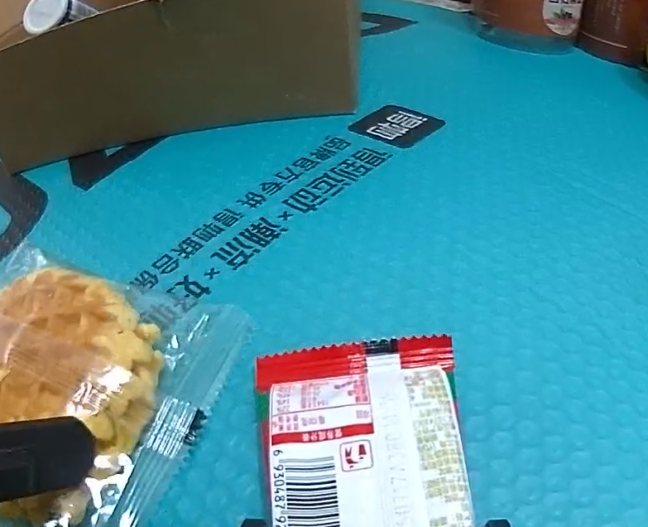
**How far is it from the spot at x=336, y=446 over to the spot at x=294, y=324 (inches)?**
2.1

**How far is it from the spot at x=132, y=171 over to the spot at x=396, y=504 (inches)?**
8.8

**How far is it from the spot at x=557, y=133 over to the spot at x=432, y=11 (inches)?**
10.0

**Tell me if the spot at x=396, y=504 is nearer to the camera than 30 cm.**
Yes.

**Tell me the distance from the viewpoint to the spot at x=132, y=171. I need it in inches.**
10.3

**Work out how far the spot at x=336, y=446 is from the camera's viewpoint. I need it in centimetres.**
12.2

